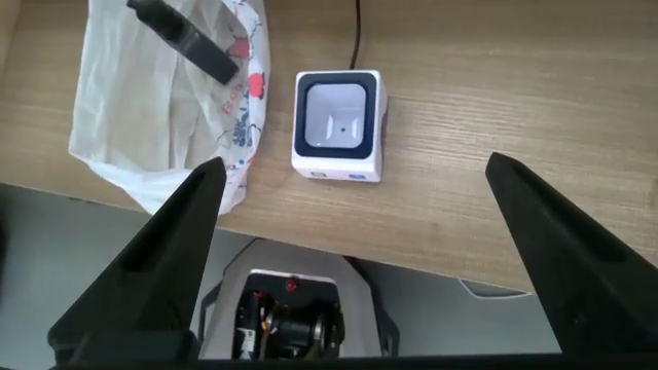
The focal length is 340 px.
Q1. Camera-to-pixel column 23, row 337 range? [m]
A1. 1.339 meters

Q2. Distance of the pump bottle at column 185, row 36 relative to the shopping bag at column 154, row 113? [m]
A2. 0.138 meters

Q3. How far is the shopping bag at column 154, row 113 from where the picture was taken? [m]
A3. 0.458 meters

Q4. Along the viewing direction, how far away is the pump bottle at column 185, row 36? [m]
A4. 0.369 meters

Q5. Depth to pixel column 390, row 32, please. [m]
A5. 0.419 meters

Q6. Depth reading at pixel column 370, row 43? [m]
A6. 0.423 meters

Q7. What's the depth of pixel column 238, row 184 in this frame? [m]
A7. 0.407 meters

